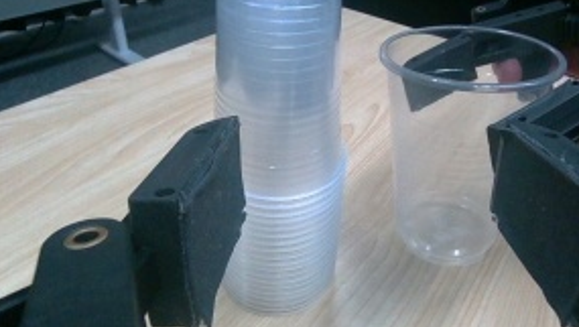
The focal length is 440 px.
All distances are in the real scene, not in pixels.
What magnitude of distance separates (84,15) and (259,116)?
2.221 metres

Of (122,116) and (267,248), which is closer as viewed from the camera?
(267,248)

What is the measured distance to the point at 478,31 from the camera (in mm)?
196

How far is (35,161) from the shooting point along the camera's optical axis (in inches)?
14.34

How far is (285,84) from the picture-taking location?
176 mm

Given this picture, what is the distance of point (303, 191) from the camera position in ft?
0.668

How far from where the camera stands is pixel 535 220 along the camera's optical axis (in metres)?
0.082

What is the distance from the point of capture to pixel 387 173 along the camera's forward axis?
359 mm

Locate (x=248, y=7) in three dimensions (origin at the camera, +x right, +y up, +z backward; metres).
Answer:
(-0.015, 0.058, -0.162)

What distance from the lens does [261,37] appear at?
0.167 metres

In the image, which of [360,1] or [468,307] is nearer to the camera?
[468,307]

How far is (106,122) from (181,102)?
0.231ft

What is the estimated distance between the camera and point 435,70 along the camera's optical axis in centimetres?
20.0

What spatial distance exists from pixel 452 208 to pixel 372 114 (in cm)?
26.0

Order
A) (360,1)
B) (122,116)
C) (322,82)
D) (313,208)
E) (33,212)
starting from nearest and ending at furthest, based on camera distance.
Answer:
(322,82)
(313,208)
(33,212)
(122,116)
(360,1)

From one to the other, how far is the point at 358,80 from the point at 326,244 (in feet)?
0.966

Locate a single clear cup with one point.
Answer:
(452, 157)

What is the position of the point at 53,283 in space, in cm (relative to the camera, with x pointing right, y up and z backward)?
(-3.0, -1.5, -6.1)
